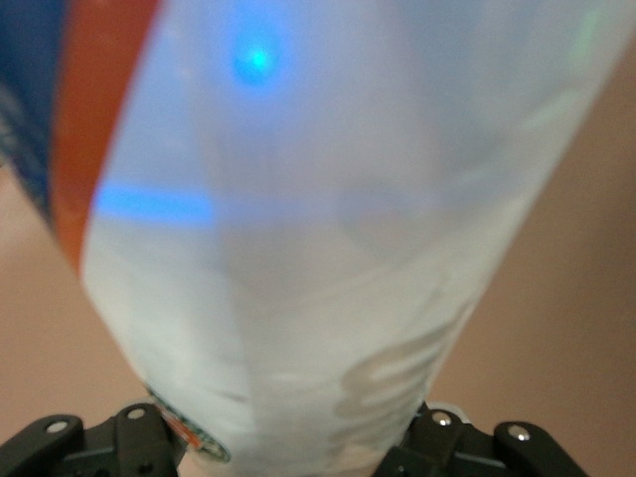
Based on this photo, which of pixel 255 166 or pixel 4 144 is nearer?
pixel 255 166

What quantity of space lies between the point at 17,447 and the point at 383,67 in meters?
0.151

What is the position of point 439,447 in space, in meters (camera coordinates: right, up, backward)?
(0.030, -0.052, -0.097)

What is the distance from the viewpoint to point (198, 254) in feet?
0.337

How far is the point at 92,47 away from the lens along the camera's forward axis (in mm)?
95

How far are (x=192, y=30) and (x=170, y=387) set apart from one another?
94 millimetres

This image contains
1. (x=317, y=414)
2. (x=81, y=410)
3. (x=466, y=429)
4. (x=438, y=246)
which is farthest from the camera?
(x=81, y=410)

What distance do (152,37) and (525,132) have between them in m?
0.201

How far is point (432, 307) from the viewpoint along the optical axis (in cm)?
17.1

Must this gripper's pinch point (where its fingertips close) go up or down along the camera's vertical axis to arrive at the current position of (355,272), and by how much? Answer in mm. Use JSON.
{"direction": "up", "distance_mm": 53}

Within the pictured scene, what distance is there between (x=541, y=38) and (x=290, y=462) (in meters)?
0.236

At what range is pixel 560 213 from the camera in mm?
325

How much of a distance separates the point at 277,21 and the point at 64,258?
1.109 feet

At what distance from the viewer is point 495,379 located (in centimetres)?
30.5

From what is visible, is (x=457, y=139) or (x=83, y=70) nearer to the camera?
(x=83, y=70)

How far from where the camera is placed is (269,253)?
10.9 centimetres

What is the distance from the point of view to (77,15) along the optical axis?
9.4 centimetres

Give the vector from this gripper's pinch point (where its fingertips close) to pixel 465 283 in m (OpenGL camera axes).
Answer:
(0.090, 0.040, -0.047)

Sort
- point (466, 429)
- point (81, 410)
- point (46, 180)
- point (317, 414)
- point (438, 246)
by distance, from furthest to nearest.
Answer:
1. point (81, 410)
2. point (438, 246)
3. point (46, 180)
4. point (466, 429)
5. point (317, 414)

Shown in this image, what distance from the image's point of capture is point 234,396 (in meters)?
0.086

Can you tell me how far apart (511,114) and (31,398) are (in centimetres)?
42.6

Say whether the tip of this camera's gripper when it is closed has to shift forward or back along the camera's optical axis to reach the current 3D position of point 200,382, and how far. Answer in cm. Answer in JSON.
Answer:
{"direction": "back", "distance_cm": 5.6}

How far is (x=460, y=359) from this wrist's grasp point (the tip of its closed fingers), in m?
0.193

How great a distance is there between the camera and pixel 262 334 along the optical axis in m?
0.128

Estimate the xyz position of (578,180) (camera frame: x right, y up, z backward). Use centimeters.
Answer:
(22.2, 5.4, -32.9)

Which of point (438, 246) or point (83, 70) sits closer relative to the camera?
point (83, 70)

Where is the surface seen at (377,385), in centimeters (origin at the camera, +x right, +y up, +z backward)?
(1.4, -3.6, -9.8)
